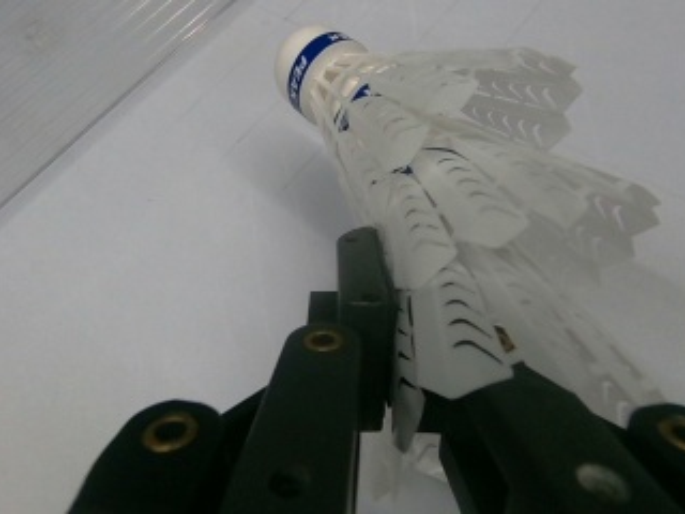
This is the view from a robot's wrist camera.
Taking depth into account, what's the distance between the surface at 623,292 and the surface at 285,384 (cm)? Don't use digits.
Twelve centimetres
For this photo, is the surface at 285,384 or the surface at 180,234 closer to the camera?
The surface at 285,384
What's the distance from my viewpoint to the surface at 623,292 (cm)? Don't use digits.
Fourteen centimetres
